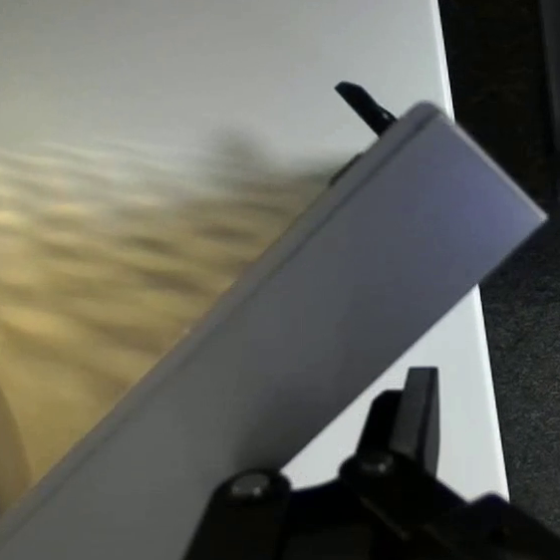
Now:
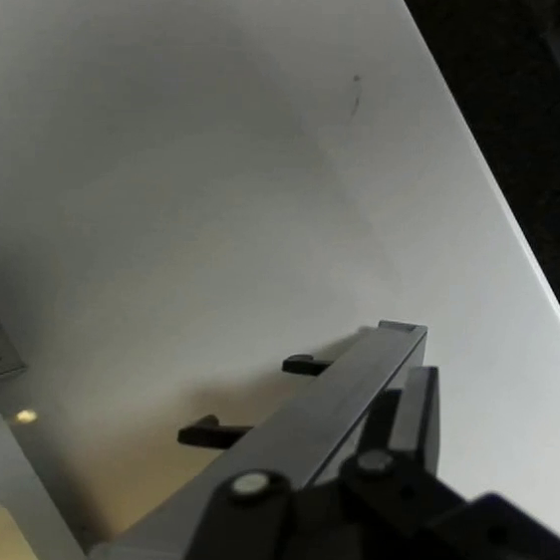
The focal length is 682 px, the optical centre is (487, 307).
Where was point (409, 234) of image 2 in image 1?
out of view
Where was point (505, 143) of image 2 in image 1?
[458, 26]
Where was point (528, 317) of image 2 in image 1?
[411, 64]
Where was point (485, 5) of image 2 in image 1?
out of view
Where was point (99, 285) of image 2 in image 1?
out of view
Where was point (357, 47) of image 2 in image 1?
out of view
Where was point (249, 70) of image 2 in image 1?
out of view
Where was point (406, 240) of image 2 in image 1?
out of view
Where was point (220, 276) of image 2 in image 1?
out of view
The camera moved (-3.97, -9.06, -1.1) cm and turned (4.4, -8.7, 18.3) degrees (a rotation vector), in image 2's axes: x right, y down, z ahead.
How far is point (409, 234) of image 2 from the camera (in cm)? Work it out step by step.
Same point in image 1: out of view, so can't triangulate
Depth by eye ≈ 36.0 cm
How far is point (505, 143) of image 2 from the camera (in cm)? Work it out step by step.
Same point in image 1: (458, 26)
Lens distortion: small
Without the rotation = (458, 26) rotated by (-4.4, 8.7, -18.3) degrees = (483, 92)
Shift in y = 92 - 143 = -51 px
Pixels from centre = 92 - 307 = -215 px
Depth = (focal length · move down - pixels from centre · move ahead) / shift = (682 · (-9.06) - (-215) · (-1.1)) / (-51) = (-6178.92 - 236.5) / (-51) = -6415.42 / (-51) = 125.8 cm
